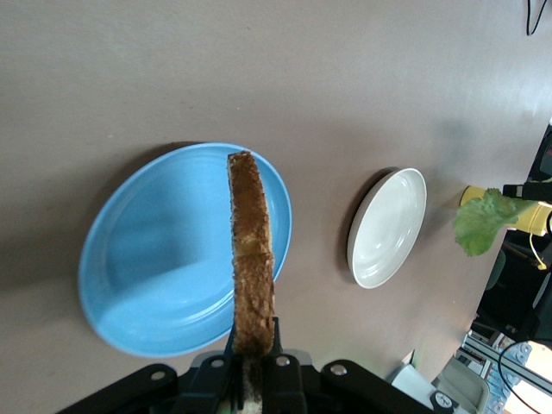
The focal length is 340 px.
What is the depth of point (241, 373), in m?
0.125
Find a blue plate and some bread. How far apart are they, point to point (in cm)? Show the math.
Blue plate: pixel (156, 284), depth ~ 28.6 cm
Bread: pixel (252, 241), depth ~ 13.9 cm
Difference in the image plane ~ 10.7 cm
Depth difference = 28.6 - 13.9 = 14.7 cm
Total distance = sqrt(difference in the image plane**2 + depth difference**2) = sqrt(10.7**2 + 14.7**2) = 18.2 cm
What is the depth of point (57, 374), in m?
0.265
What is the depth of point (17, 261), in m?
0.222
